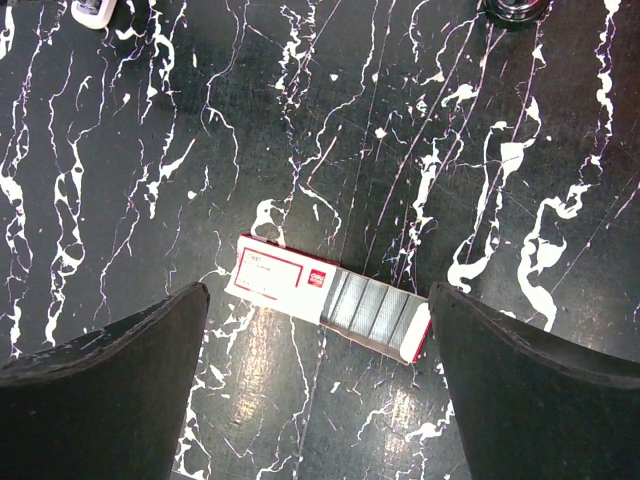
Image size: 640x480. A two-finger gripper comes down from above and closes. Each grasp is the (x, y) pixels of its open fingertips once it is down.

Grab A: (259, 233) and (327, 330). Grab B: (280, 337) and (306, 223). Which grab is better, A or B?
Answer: B

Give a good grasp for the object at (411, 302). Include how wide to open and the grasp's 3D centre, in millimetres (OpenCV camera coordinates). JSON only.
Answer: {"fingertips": [[311, 336], [342, 248]], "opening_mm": 61, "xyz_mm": [2, 32, 252]}

